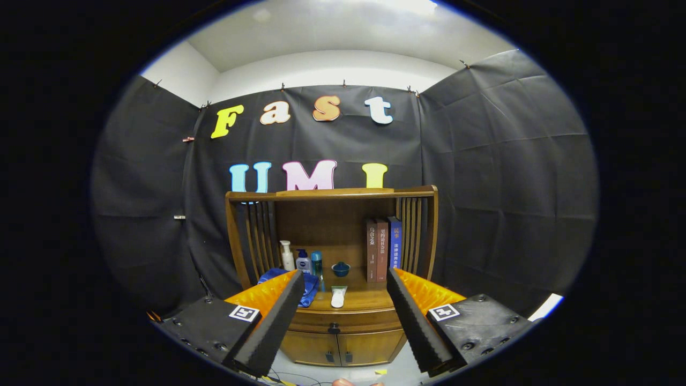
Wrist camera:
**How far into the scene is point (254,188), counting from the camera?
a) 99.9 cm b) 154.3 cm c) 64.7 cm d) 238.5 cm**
a

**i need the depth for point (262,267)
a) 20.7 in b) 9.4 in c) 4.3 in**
a

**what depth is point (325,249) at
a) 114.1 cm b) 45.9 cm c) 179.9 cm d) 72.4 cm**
d

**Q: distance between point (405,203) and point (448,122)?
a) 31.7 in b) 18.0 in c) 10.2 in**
a

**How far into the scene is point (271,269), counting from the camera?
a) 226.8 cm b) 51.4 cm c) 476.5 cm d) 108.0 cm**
b

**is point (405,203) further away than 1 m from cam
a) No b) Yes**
a

